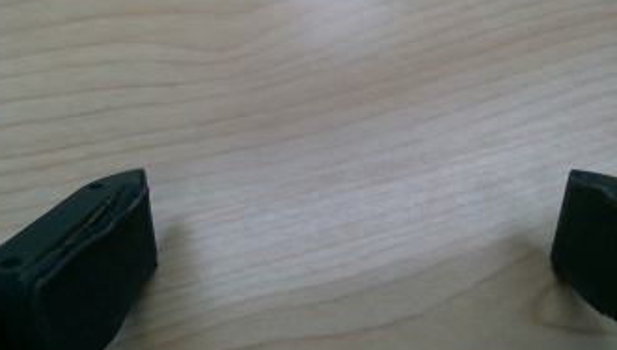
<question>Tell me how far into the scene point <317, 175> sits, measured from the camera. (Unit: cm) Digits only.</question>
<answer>10.9</answer>
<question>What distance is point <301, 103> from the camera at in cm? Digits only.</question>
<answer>11.9</answer>
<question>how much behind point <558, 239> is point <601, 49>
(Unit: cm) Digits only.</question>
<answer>3.3</answer>
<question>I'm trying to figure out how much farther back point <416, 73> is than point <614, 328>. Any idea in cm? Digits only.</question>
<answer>3.0</answer>
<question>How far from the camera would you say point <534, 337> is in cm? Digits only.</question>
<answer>9.2</answer>
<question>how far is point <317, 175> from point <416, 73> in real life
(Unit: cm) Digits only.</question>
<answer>4.6</answer>
